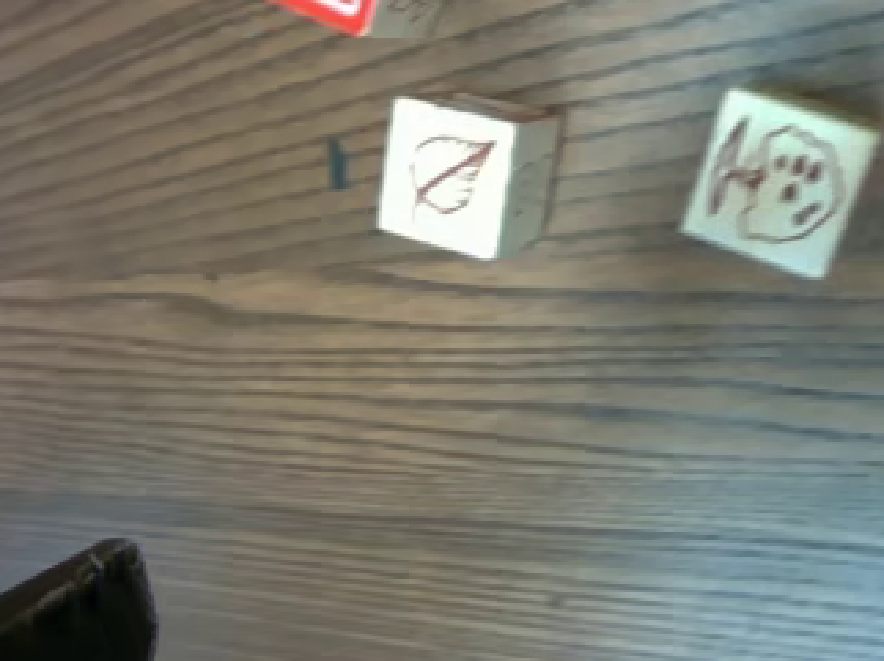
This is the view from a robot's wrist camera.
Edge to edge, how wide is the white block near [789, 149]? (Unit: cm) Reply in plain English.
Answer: A grasp on the white block near [789, 149] requires a jaw opening of about 2.9 centimeters.
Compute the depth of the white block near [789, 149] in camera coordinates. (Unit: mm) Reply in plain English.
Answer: The estimated depth of the white block near [789, 149] from the camera is 169 millimeters.
